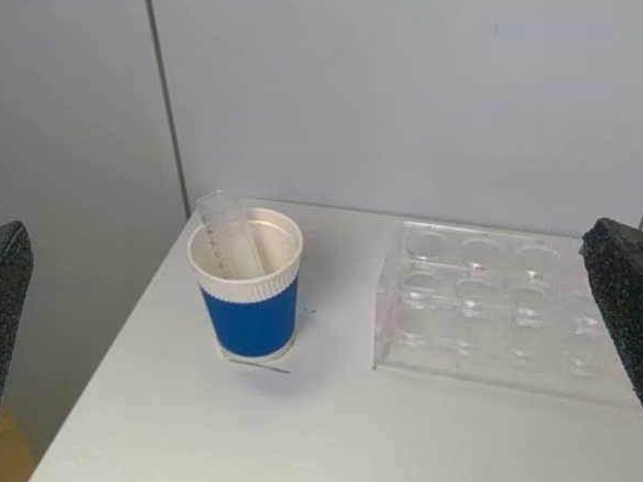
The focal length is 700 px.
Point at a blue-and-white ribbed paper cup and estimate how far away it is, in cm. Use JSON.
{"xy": [251, 306], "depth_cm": 49.0}
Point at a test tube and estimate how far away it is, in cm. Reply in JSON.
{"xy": [223, 213], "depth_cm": 53.1}
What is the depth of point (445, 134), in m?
0.569
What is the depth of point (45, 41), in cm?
65.6
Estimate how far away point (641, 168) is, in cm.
53.1
